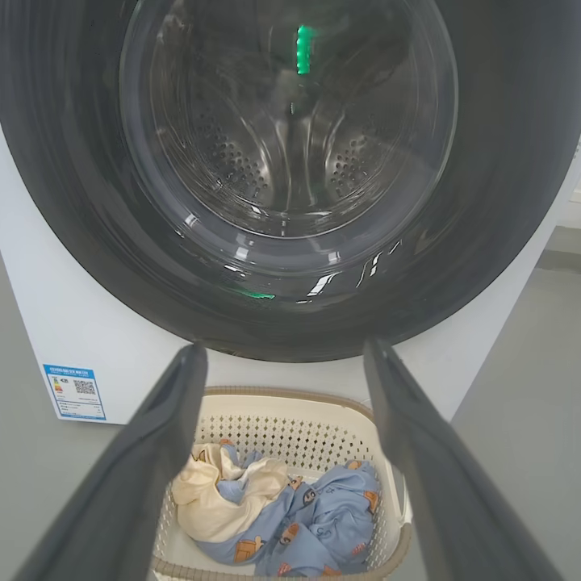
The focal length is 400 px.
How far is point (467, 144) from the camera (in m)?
0.342
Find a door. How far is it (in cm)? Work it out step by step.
Location: (507, 201)
Edge pixels: (22, 181), (562, 181)
Apparent size = 562 - 22 = 540 px
Actual size ~ 46.9 cm
Distance from the camera = focal length * actual size / apparent size = 400 * 46.9 / 540 = 34.7 cm
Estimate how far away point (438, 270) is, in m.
0.392
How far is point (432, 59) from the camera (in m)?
0.320
